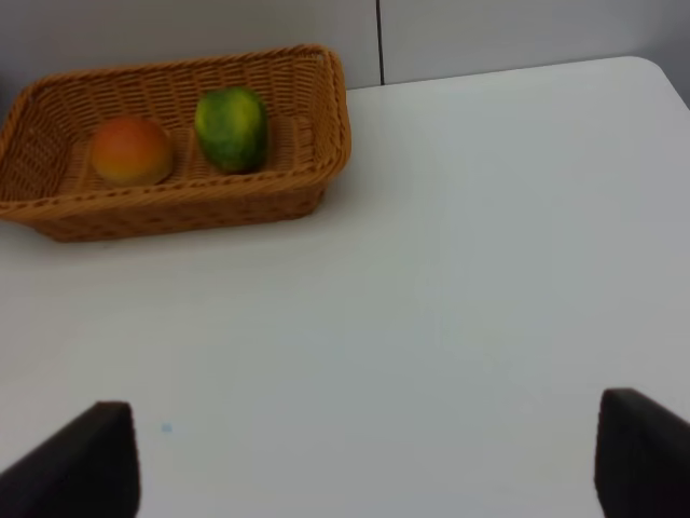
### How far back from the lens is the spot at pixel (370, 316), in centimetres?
47.2 centimetres.

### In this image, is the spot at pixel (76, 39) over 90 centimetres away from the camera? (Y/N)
N.

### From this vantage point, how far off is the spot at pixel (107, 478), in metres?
0.107 metres.

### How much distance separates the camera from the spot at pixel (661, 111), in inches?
23.9 inches.

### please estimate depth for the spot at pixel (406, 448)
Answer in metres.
0.398 metres.

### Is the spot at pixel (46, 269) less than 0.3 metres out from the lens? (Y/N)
N.

